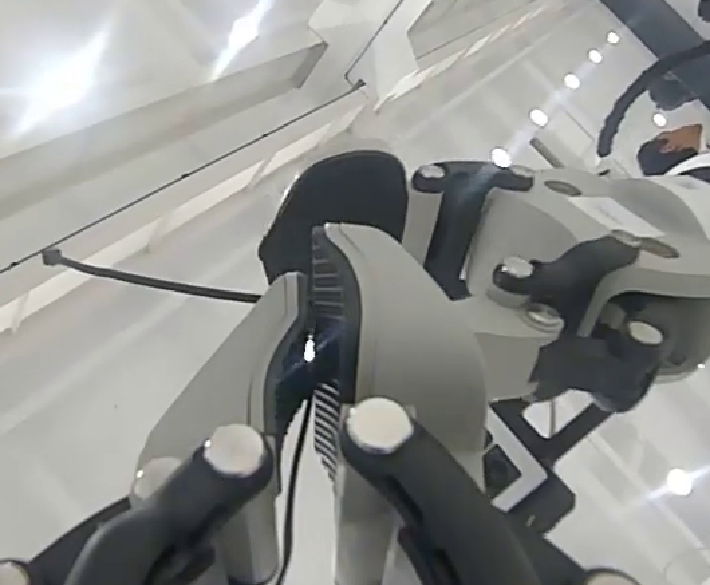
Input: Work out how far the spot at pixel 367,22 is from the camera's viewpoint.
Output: 540.1 cm, roughly.
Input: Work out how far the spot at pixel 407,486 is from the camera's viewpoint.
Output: 8.1 cm, roughly.
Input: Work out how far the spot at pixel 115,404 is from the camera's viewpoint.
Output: 415.3 cm, roughly.
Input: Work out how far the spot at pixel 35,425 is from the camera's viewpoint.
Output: 389.3 cm, roughly.
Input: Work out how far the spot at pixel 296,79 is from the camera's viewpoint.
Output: 544.4 cm, roughly.
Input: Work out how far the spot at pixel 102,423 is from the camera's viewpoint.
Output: 407.5 cm, roughly.
